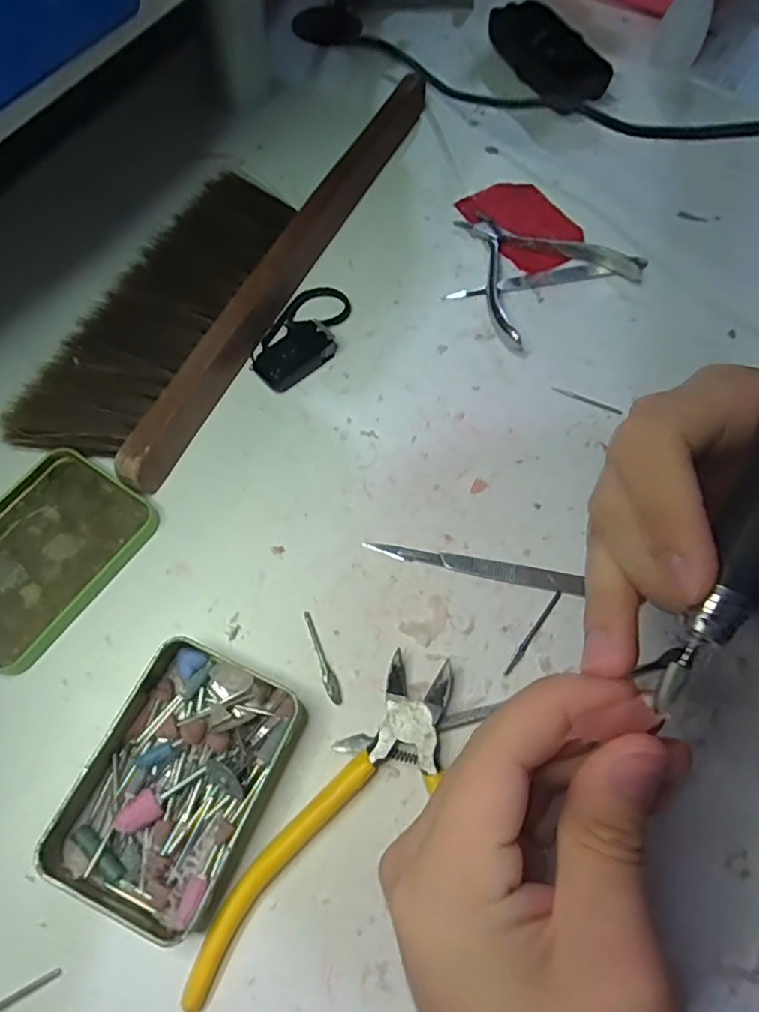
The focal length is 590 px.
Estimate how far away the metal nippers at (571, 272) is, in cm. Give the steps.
Edge pixels: (453, 224), (645, 267)
True size ≈ 12.5 cm
Size in the image = sqrt((645 - 453)^2 + (267 - 224)^2) = 197 px
Depth = focal length * true size / size in the image = 590 * 12.5 / 197 = 37.4 cm
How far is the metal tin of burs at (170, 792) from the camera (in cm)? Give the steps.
Edge pixels: (243, 665), (110, 917)
True size ≈ 11.5 cm
Size in the image = sqrt((243 - 110)^2 + (917 - 665)^2) = 285 px
Depth = focal length * true size / size in the image = 590 * 11.5 / 285 = 23.8 cm
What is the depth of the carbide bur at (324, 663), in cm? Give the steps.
Edge pixels: (303, 613), (341, 704)
True size ≈ 4.5 cm
Size in the image = sqrt((341 - 303)^2 + (704 - 613)^2) = 99 px
Depth = focal length * true size / size in the image = 590 * 4.5 / 99 = 26.8 cm
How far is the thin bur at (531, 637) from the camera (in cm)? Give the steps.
Edge pixels: (558, 592), (504, 676)
True size ≈ 4.7 cm
Size in the image = sqrt((558 - 504)^2 + (676 - 592)^2) = 100 px
Depth = focal length * true size / size in the image = 590 * 4.7 / 100 = 27.7 cm
